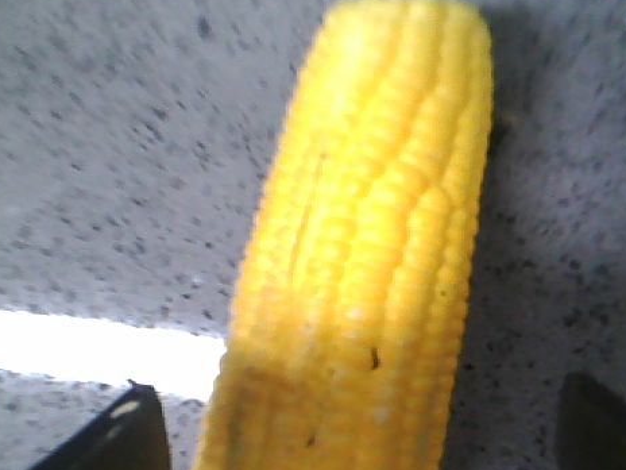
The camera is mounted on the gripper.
Question: Need depth of point [316, 276] from the camera.
1) 0.059 meters
2) 0.121 meters
Answer: 2)

Question: Of the two, point [398, 69] and point [119, 93], which is closest to the camera?
1) point [398, 69]
2) point [119, 93]
Answer: 1)

Question: What distance separates point [244, 227] from the camera?
1) 0.090 meters
2) 0.177 meters
3) 0.045 meters
Answer: 2)

Question: Give the depth of point [166, 45] relative to the camera.
1) 0.376 meters
2) 0.183 meters
Answer: 2)

Question: Point [587, 204] — depth?
1) 0.163 meters
2) 0.107 meters
3) 0.070 meters
Answer: 1)

